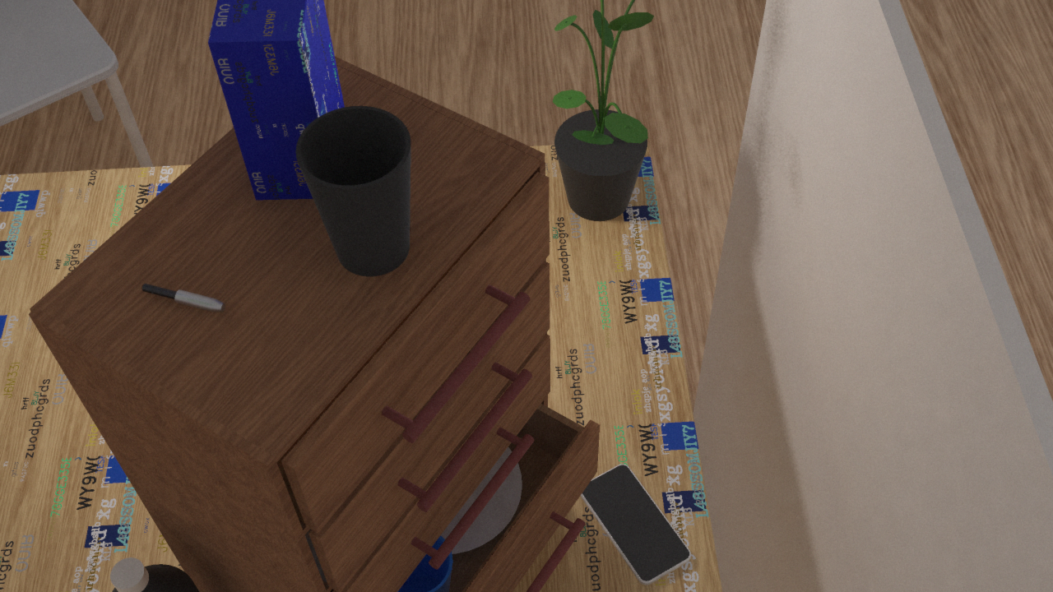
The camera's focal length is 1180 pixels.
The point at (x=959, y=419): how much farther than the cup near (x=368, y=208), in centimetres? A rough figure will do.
17 centimetres farther.
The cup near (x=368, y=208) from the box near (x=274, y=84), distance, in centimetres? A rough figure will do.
About 12 centimetres apart.
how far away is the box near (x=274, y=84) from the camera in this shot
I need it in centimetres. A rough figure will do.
Roughly 86 centimetres from the viewpoint.
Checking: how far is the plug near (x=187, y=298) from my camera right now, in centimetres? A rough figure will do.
Approximately 89 centimetres.
